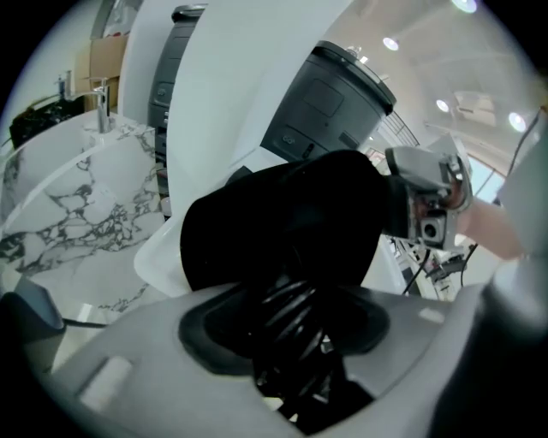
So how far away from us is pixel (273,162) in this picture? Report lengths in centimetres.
About 42.9 centimetres
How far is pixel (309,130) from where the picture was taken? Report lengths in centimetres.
About 54.4 centimetres
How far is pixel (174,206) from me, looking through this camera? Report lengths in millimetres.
About 433 millimetres
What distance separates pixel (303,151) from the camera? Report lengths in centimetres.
About 61.5 centimetres
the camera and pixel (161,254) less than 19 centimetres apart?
Yes
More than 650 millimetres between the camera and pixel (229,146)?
No
